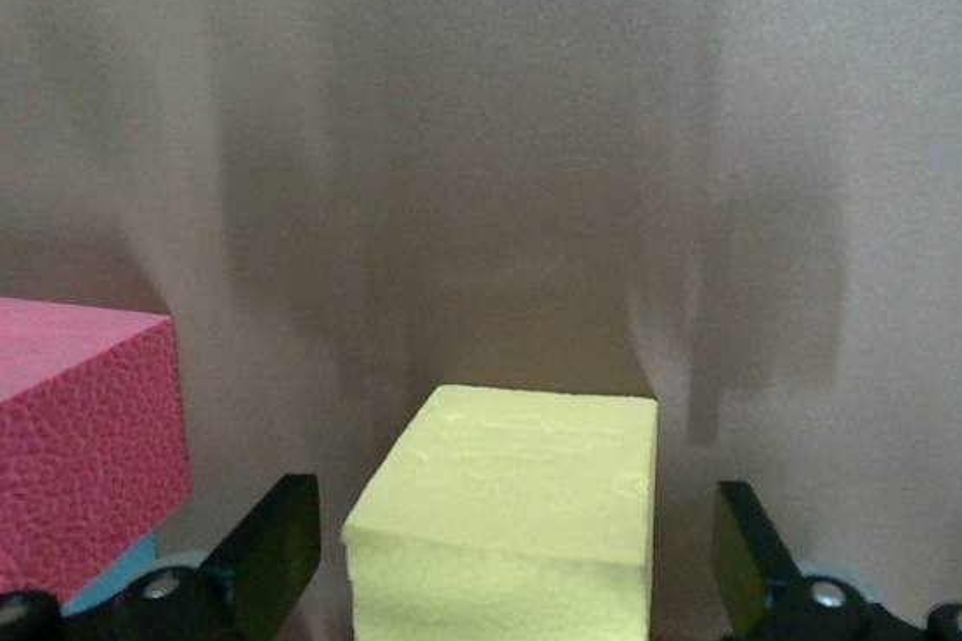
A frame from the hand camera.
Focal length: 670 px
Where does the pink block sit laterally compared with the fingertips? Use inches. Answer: Left by 4 in
